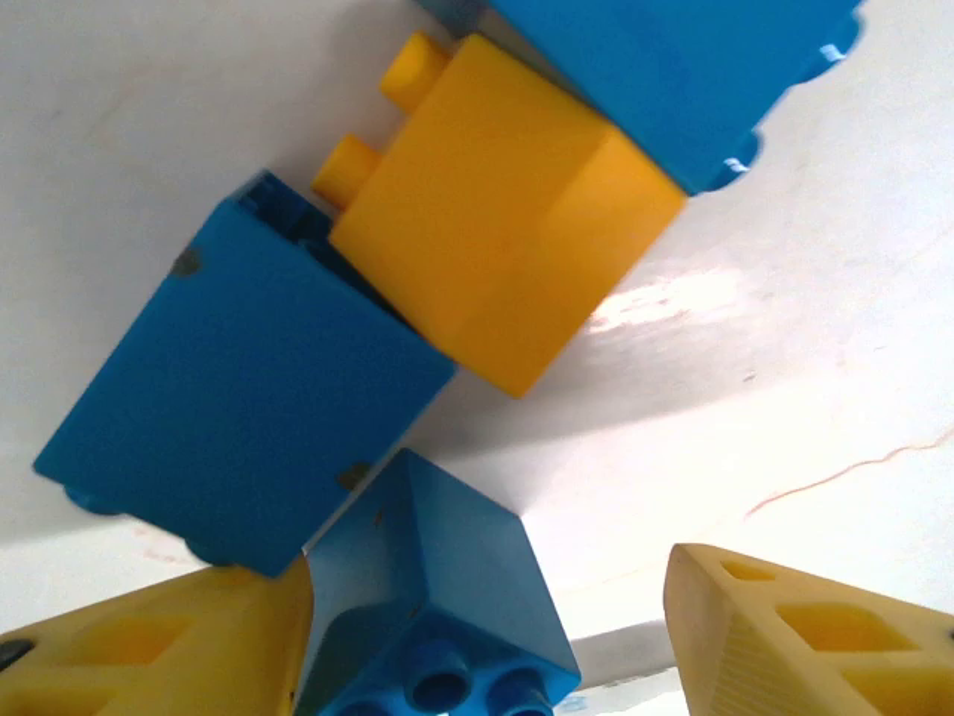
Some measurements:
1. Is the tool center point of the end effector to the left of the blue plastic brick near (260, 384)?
Nope
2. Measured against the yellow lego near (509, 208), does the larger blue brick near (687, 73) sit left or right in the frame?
right
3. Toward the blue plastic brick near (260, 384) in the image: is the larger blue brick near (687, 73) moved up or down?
down
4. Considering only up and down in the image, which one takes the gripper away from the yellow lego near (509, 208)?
down
